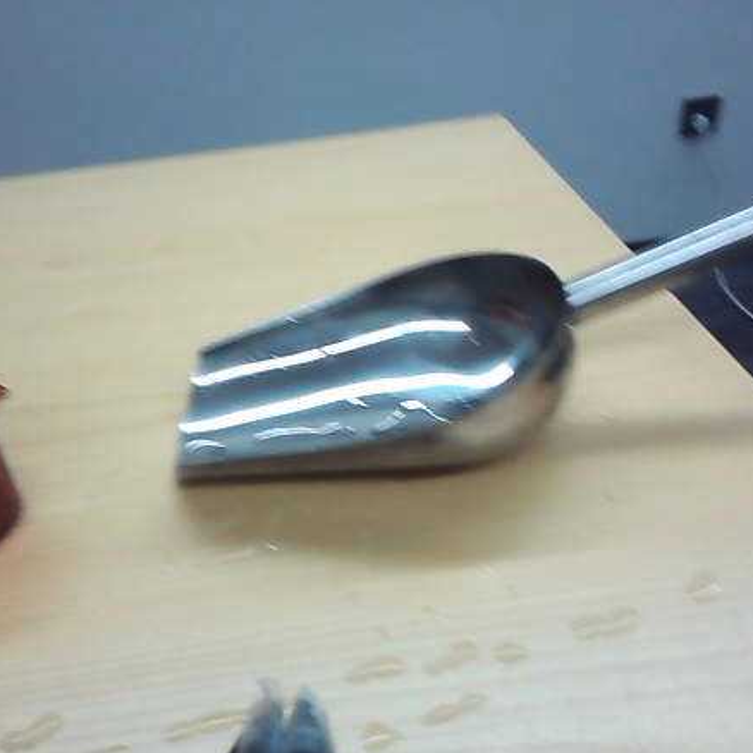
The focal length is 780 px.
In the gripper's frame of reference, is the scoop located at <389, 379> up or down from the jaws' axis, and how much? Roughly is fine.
The gripper should go 8 centimetres down.
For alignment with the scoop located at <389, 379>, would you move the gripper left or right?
Right, no doubt.
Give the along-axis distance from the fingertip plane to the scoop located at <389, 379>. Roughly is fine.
About 23 centimetres.
